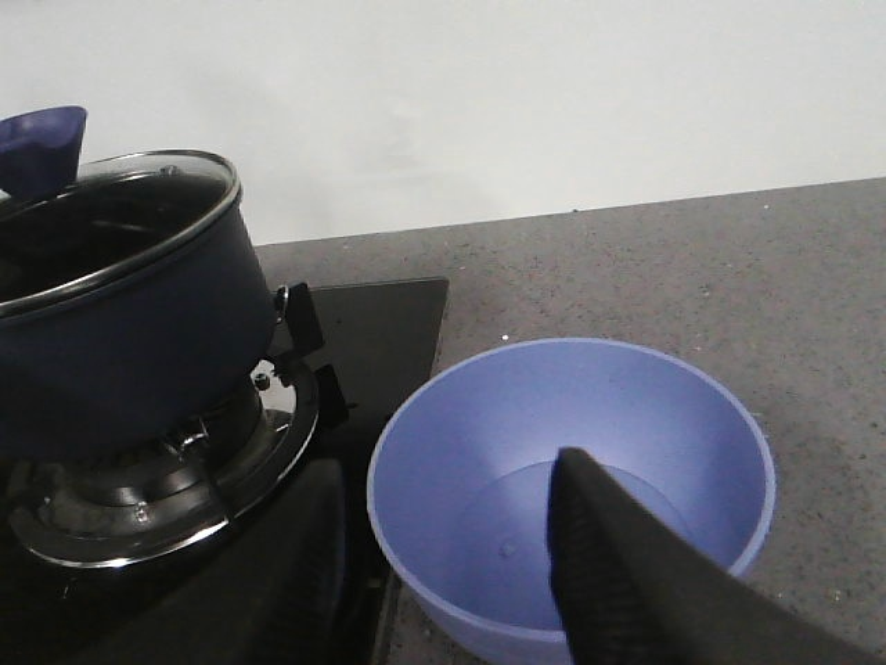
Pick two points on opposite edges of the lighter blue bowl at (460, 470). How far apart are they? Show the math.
Actual size ≈ 14.6 cm
Opposite edges: (396, 573), (736, 399)
Apparent size = √((736 - 396)² + (573 - 399)²) = 382 px
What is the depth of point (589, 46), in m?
0.533
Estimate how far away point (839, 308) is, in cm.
42.6
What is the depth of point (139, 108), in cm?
57.3
